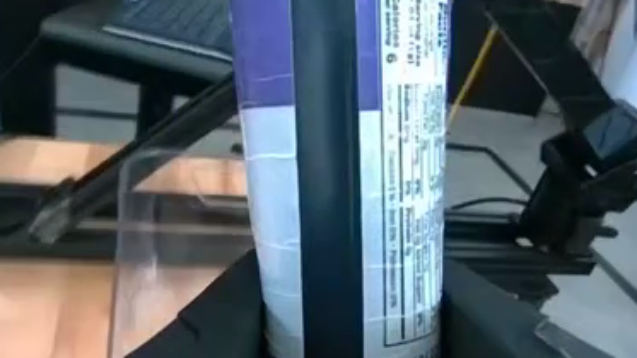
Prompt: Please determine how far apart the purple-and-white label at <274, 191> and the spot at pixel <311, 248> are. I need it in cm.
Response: 1.0cm.

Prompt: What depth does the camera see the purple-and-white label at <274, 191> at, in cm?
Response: 7.9cm.

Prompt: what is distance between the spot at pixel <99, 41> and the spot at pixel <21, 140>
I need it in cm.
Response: 15.4cm.

